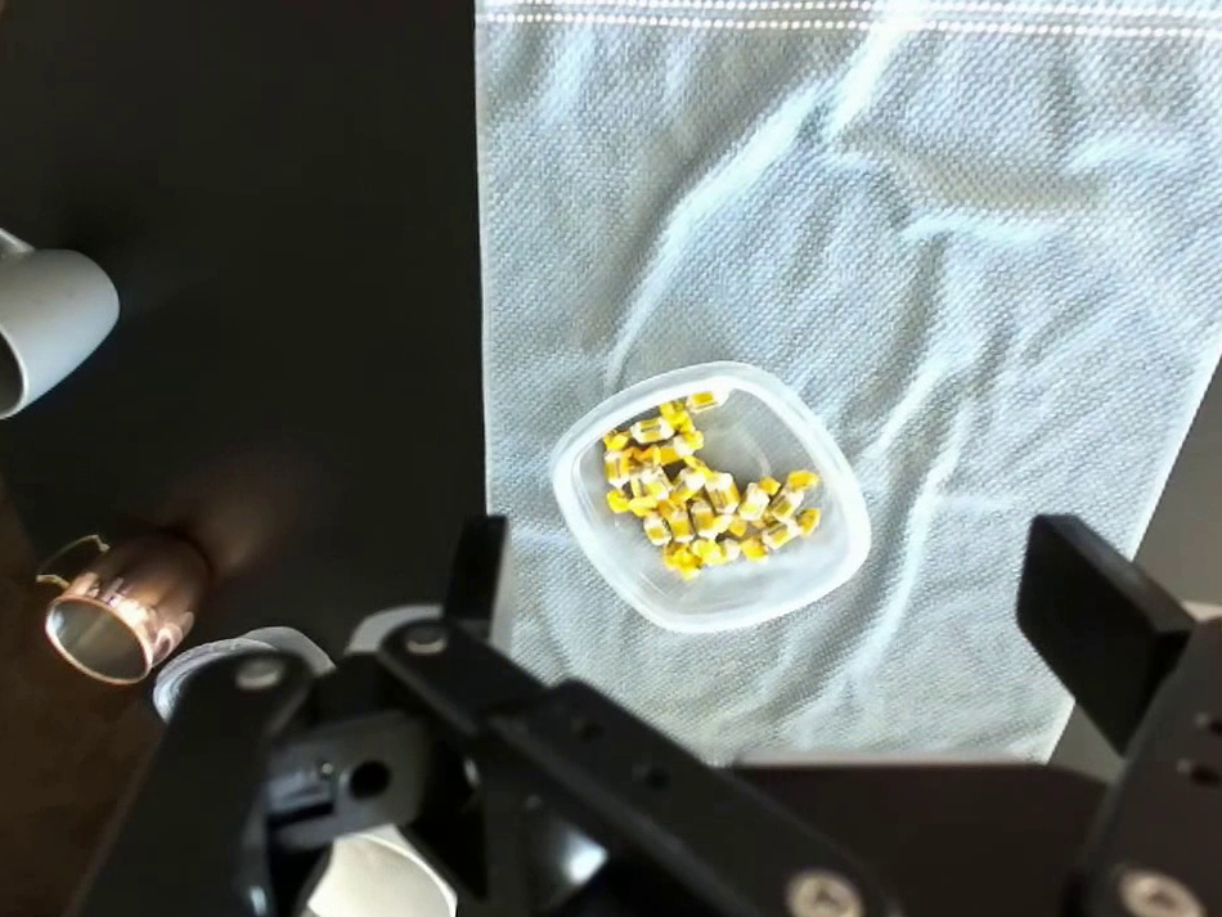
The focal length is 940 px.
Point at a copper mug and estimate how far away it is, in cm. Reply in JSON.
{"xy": [118, 621], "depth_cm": 71.0}
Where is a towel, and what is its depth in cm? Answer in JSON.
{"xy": [925, 203], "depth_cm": 48.9}
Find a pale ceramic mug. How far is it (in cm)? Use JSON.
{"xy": [9, 319], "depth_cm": 56.9}
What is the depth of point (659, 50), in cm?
49.6
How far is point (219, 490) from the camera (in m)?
0.73
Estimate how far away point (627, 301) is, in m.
0.56
